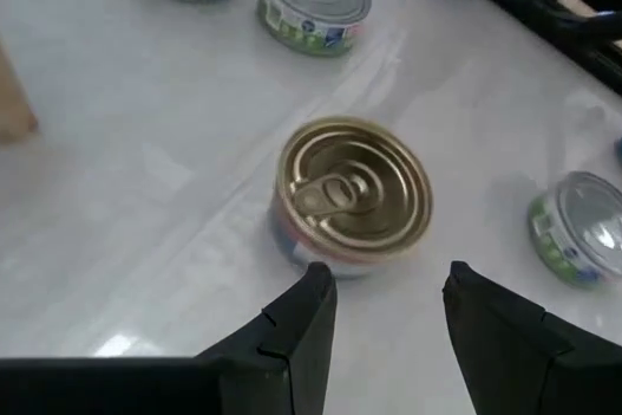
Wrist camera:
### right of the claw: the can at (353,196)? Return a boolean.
false

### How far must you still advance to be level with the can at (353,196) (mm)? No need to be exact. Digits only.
91

